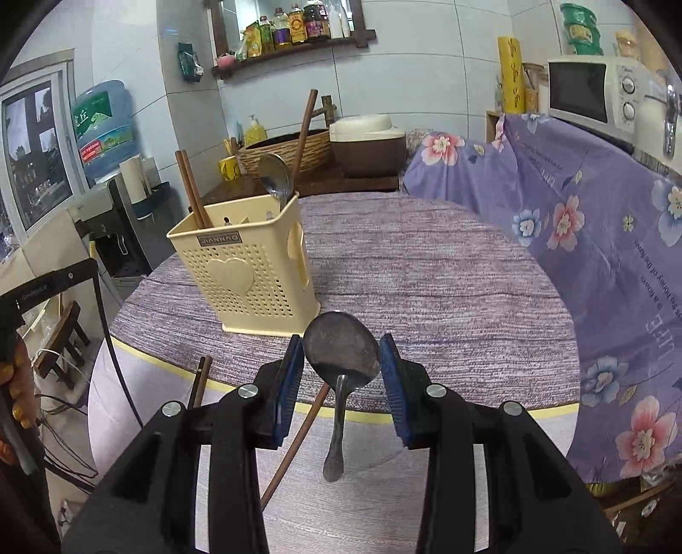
- closer one? the metal spoon at pixel (x=341, y=354) / point (x=357, y=93)
Use a full sentence.
- Of point (x=357, y=93) and the metal spoon at pixel (x=341, y=354), the one nearer the lens is the metal spoon at pixel (x=341, y=354).
- Is point (x=497, y=345) or is point (x=472, y=214) the farther one from the camera? Use a full sentence.
- Of point (x=497, y=345) and point (x=472, y=214), the more remote from the camera is point (x=472, y=214).
- Quick one: depth of point (x=348, y=75)? Round it. Use a full sentence.
- Point (x=348, y=75) appears at a camera distance of 36in.
- Estimate the distance from the camera to point (x=327, y=437). Round it. Use a full sentence.
- Relative to the camera, point (x=327, y=437) sits at a depth of 8in.
- i need the depth for point (x=546, y=216)
Round it. Use a full sentence.
- The range from the camera to point (x=546, y=216) is 23in.
